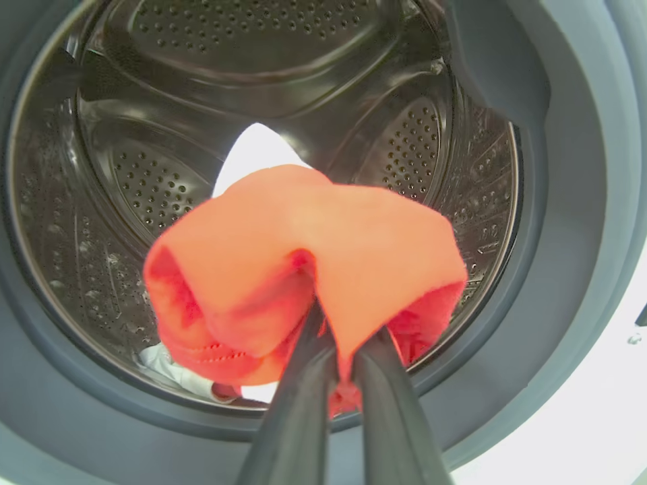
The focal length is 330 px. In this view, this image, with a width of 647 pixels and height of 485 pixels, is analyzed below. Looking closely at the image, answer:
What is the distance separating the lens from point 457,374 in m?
0.232

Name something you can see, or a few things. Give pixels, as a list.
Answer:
- steel drum (261, 67)
- red clothes (301, 250)

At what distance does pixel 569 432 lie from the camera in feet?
0.594

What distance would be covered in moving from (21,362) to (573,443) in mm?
313

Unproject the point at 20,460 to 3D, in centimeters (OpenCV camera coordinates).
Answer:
(-13.7, 9.8, 15.1)

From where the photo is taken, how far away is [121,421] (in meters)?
0.217

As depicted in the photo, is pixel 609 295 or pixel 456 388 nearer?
pixel 609 295

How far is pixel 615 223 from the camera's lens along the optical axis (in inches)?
4.49

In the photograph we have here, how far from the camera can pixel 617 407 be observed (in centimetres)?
17.6

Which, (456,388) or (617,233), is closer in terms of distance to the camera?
(617,233)

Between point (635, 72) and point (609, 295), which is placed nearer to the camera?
point (635, 72)

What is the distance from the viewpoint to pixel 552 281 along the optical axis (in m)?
0.163

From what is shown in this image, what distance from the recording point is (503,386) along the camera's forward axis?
7.51 inches

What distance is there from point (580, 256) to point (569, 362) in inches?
2.29

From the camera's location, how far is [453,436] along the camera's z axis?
0.212m

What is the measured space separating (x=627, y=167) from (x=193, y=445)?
11.43 inches

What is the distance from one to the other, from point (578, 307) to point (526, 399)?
0.065 metres

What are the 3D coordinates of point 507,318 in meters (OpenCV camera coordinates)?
(0.119, 0.050, 0.203)
